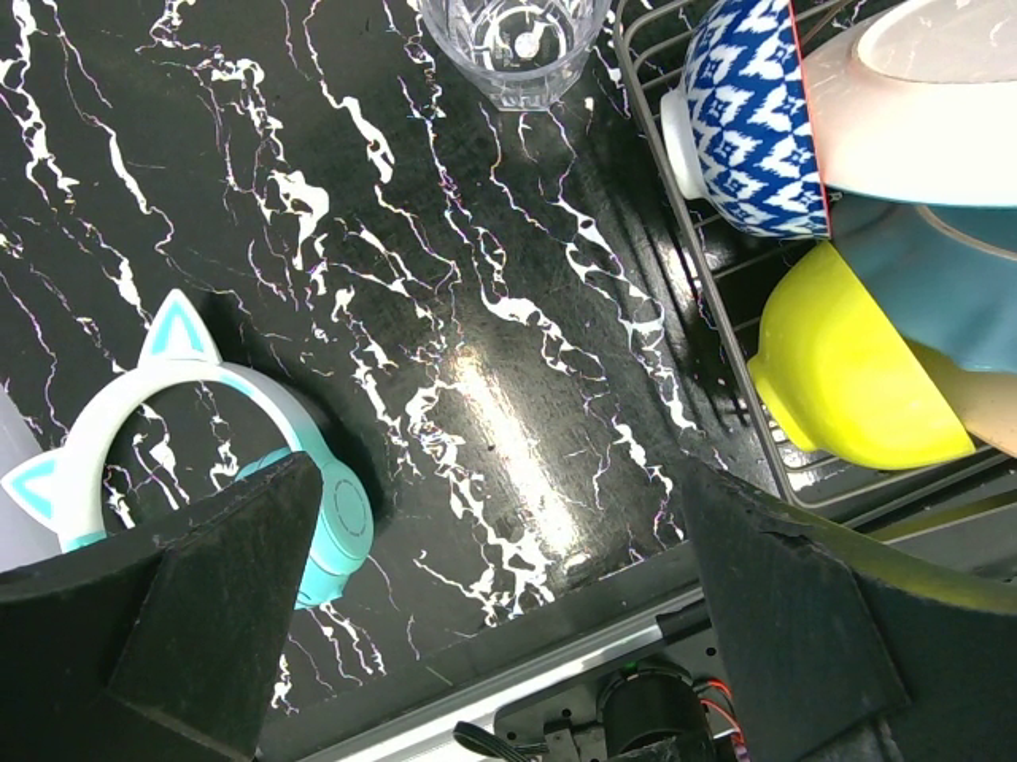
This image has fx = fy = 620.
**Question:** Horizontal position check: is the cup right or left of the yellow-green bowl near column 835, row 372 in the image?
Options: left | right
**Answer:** left

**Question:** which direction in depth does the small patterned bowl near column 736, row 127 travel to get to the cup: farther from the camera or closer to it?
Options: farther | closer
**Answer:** farther

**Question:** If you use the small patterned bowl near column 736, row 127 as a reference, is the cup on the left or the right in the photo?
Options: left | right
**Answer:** left

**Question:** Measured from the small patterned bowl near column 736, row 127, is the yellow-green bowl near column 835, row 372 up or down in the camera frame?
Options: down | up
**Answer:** down

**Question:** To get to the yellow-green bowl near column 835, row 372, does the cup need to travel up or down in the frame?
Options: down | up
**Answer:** down

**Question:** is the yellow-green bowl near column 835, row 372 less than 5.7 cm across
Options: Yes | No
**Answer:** No

